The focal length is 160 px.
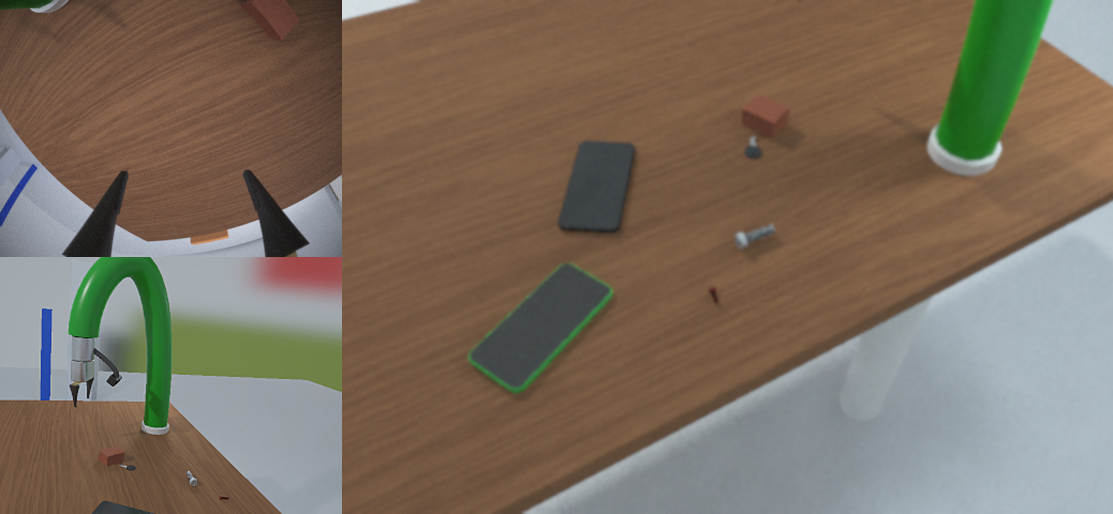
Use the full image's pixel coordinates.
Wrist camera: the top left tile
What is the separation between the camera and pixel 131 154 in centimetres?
23.6

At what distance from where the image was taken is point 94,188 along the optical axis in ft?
0.992

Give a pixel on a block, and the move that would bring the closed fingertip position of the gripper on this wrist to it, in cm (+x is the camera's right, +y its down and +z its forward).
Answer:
[272,16], offset (8.9, -14.0, 0.4)

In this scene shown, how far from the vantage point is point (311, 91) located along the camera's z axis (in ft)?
0.534

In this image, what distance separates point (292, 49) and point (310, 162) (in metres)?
0.261

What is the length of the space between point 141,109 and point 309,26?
261 millimetres

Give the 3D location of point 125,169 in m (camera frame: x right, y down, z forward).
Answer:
(-0.079, 0.072, 0.258)

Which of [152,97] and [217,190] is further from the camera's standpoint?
[217,190]

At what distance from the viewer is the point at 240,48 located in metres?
0.147

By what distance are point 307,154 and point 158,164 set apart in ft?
0.989

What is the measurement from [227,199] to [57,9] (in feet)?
1.466

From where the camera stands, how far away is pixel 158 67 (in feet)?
0.542

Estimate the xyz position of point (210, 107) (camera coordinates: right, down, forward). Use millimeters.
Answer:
(50, -26, 190)

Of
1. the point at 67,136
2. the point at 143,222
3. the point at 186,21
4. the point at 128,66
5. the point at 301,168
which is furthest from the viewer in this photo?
the point at 143,222

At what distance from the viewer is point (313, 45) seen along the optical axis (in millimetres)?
127

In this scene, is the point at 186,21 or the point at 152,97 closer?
the point at 186,21

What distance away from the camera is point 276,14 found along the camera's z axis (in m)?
0.100

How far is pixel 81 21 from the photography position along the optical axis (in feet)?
0.433
